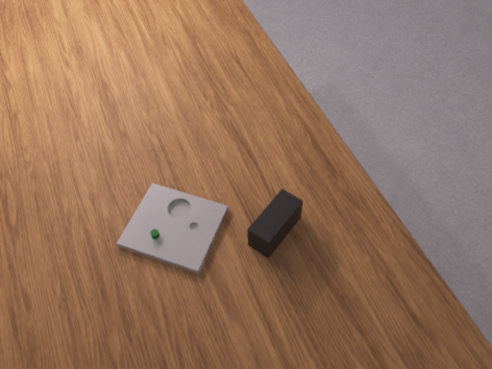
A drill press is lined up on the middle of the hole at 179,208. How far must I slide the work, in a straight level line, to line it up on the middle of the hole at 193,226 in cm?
4
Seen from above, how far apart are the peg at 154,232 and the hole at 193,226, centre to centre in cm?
6
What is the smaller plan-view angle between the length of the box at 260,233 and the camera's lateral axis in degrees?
53
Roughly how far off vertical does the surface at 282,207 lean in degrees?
90
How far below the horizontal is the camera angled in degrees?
55
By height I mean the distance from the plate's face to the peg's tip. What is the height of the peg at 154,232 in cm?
1
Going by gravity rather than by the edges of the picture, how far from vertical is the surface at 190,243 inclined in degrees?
90
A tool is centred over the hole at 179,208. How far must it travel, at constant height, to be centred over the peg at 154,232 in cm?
6
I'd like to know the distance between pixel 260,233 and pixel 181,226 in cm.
13
